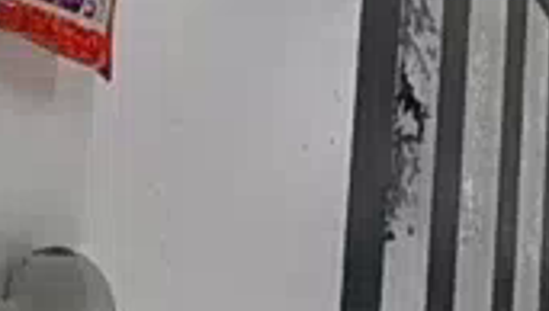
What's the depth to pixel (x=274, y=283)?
around 19.2 in
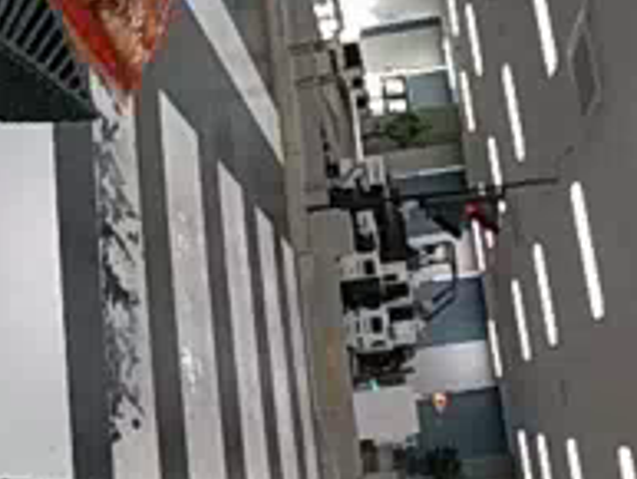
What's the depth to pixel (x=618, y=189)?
around 209.8 in
